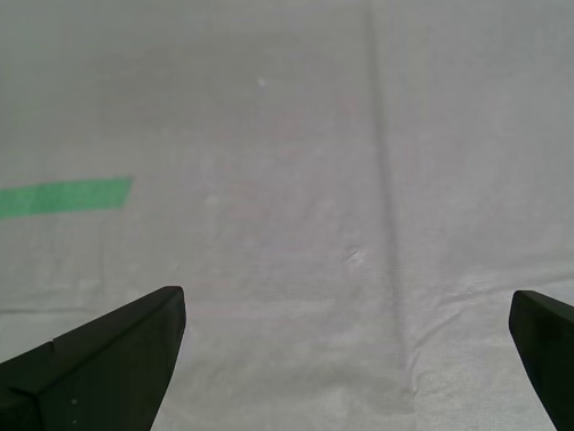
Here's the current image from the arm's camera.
[request] Find the distance between the surface at 50,270 and the camera. Measure in centimeters. Leave out the unit.
[reply] 29.0
[request] Find the depth of the surface at 480,364. Measure in centimeters. Leave out the unit.
[reply] 26.7
[request] Is the surface at 116,390 nearer the camera than the surface at 140,46, or is it the reverse?
[reply] surface at 116,390
[request] Camera-to-surface at 266,45 range in centimeters? Leave out the unit.
[reply] 28.4
[request] What is the distance between the camera and the surface at 52,317 in centimeters? Leave out the unit.
[reply] 28.8
[request] In this picture, how far from the camera is the surface at 94,111 in centimeters? Leave out the unit.
[reply] 29.2
